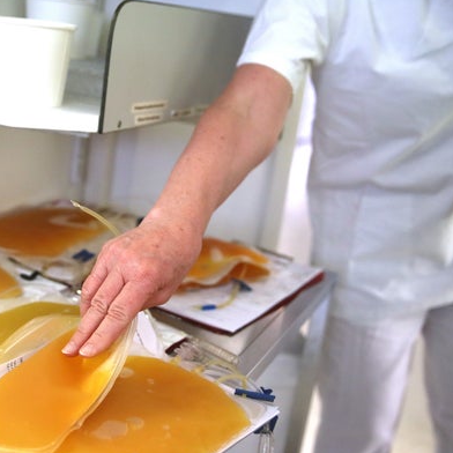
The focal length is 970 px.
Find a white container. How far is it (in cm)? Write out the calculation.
Location: (27, 60)
Endpoints: (6, 16), (49, 106)
Size in pixels = √((49 - 6)² + (106 - 16)²) = 100 px
Physical size ≈ 13.3 cm
Depth = focal length × physical size / size in pixels = 970 × 13.3 / 100 = 129.0 cm
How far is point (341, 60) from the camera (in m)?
1.437
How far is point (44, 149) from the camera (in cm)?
176.3
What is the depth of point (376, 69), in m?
1.425
